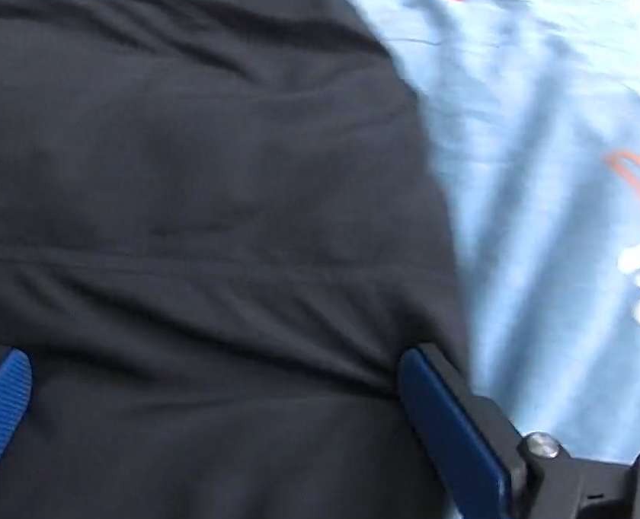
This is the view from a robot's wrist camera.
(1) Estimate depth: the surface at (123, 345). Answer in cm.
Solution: The depth is 11.0 centimeters.
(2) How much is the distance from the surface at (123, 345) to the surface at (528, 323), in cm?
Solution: It comes to 15.5 centimeters.
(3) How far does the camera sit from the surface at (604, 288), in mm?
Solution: Somewhere near 184 millimeters.
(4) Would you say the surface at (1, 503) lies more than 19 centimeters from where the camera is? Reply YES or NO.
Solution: NO
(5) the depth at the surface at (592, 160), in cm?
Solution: About 22.4 centimeters.
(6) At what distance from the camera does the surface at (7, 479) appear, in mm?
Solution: Depth: 90 millimeters.
